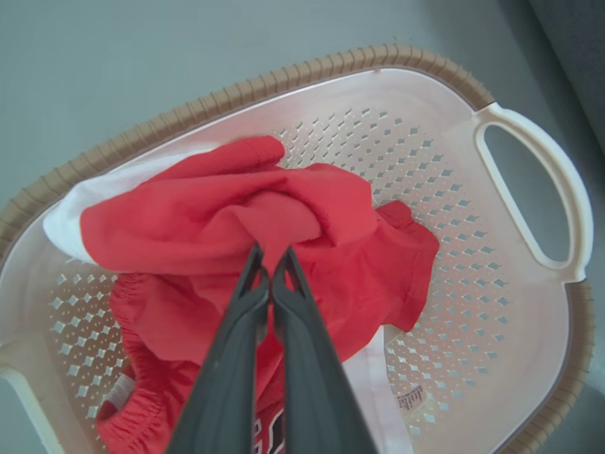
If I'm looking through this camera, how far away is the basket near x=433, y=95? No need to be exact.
Around 212 mm
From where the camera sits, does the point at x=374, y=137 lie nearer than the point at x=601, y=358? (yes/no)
Yes
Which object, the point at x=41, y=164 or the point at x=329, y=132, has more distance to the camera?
The point at x=41, y=164
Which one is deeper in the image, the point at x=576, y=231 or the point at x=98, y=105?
The point at x=98, y=105
